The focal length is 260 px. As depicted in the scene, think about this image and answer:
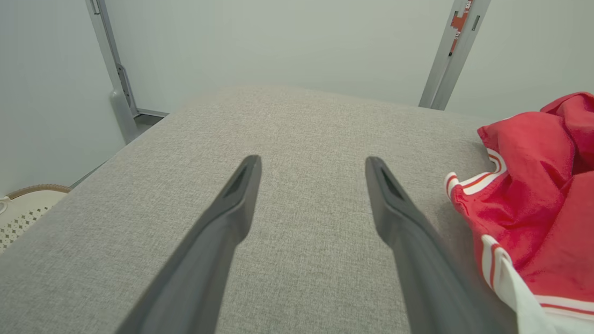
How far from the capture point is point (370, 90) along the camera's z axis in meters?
0.74

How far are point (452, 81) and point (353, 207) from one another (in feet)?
2.09

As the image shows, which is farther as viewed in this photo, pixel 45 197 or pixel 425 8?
pixel 425 8

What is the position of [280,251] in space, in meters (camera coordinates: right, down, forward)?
(-0.013, 0.067, 0.212)

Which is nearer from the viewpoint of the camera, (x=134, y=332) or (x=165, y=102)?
(x=134, y=332)

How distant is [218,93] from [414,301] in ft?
1.49

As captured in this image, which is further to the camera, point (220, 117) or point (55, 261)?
point (220, 117)

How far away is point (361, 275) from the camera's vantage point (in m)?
0.20

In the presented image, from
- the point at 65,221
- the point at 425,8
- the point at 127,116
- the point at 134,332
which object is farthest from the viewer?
the point at 127,116

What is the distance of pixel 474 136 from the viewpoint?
0.36 metres

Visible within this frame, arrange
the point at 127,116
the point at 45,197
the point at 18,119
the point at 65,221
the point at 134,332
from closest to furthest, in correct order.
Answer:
the point at 134,332, the point at 65,221, the point at 18,119, the point at 45,197, the point at 127,116

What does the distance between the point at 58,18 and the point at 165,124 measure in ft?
1.30

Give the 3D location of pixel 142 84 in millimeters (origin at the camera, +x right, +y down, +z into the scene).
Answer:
(-532, -283, 891)

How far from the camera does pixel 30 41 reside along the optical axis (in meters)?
0.47

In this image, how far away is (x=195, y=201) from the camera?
24.7 cm

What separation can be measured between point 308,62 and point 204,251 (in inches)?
29.09

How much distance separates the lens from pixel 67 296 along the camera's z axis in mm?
182

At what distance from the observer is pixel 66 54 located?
537mm

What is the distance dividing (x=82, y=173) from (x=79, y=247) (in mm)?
562

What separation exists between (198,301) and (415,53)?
760 mm

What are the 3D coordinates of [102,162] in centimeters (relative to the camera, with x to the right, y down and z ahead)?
(-51.0, -1.3, 68.9)

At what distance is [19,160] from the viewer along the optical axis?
0.50m

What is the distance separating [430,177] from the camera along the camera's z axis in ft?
0.92
